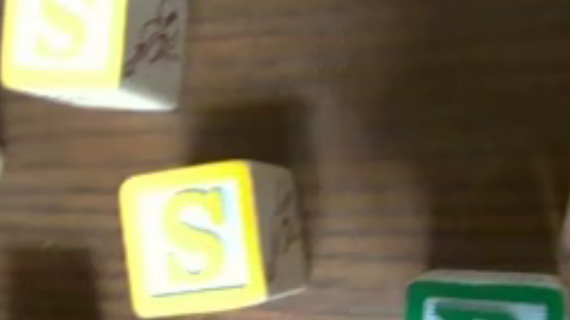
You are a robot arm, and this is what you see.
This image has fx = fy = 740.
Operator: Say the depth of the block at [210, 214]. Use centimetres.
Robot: ~15.2 cm
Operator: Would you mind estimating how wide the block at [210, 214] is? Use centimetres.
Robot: ~3.9 cm
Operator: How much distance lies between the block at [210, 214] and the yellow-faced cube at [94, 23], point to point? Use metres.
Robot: ~0.050 m
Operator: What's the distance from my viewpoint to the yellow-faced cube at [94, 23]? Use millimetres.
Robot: ~160 mm
